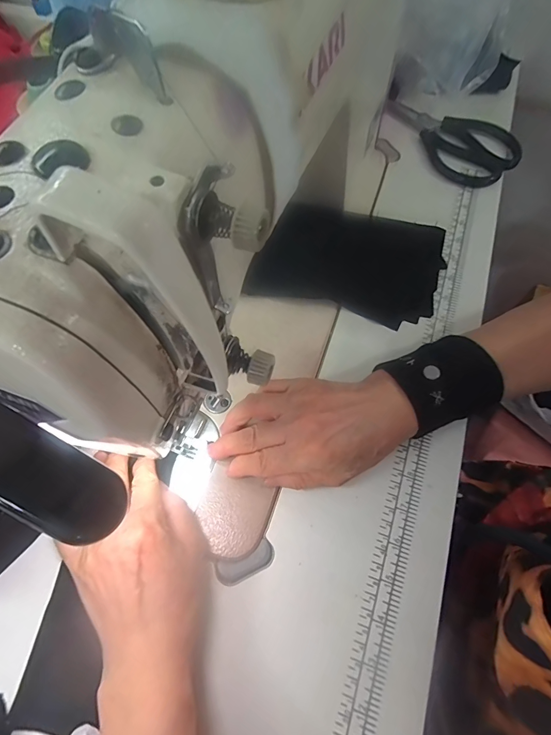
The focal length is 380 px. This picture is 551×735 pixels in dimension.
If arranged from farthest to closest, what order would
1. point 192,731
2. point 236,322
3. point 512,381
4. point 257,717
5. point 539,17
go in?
1. point 539,17
2. point 236,322
3. point 512,381
4. point 257,717
5. point 192,731

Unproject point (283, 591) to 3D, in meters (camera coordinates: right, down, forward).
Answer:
(0.006, 0.158, 0.261)

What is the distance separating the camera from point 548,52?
25.68 inches

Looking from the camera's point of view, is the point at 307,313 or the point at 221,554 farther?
the point at 307,313

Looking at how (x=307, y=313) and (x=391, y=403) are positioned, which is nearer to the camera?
(x=391, y=403)

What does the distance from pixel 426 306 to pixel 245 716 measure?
343 mm

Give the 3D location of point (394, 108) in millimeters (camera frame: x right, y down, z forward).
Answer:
(151, -327, 493)

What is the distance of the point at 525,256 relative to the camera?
2.398ft

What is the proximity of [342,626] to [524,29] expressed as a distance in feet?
2.85

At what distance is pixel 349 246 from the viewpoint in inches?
14.43

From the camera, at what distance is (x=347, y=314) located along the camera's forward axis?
360 millimetres

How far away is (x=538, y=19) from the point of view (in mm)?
576

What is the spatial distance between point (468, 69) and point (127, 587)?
1.989 ft

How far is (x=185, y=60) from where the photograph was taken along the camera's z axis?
5.52 inches

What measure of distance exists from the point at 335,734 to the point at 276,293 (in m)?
0.33

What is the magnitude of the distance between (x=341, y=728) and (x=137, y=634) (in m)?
0.14

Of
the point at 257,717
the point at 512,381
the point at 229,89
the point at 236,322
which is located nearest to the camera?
the point at 229,89

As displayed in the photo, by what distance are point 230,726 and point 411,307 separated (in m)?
0.34

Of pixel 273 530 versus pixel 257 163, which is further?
pixel 273 530

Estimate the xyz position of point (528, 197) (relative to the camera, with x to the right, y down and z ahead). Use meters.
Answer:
(0.398, -0.266, 0.608)

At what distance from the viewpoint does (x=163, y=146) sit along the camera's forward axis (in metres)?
0.13

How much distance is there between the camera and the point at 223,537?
278 millimetres

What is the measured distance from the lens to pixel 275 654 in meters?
0.24
